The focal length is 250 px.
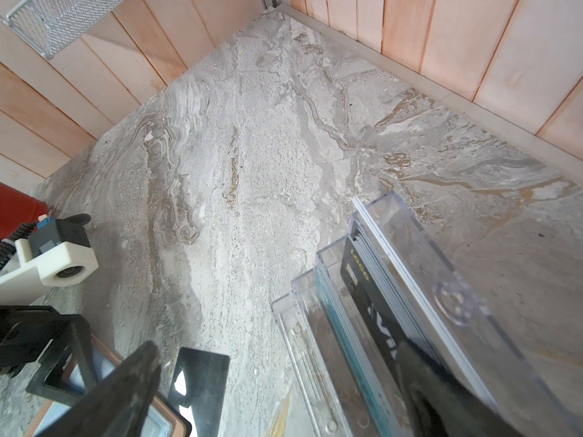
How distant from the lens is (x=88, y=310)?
10.81 inches

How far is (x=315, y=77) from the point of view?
328mm

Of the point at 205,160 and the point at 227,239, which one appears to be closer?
the point at 227,239

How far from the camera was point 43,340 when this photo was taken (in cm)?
22.6

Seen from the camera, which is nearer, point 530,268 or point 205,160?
point 530,268

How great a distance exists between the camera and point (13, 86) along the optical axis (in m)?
0.38

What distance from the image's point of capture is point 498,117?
257mm

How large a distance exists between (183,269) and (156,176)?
156 millimetres

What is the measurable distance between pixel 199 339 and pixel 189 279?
58 millimetres

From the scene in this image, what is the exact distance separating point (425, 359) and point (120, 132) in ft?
1.72

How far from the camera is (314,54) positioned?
0.35m

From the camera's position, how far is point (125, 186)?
351 millimetres

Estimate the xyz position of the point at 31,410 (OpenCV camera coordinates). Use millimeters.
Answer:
(-272, 189, 241)

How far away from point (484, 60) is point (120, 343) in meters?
0.44

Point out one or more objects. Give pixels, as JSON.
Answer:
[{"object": "clear acrylic rack", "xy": [435, 257]}]

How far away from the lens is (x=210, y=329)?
22.4 centimetres

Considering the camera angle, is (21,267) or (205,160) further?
(205,160)

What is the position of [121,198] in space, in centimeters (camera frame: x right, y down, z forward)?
(-24.9, -2.8, 34.3)
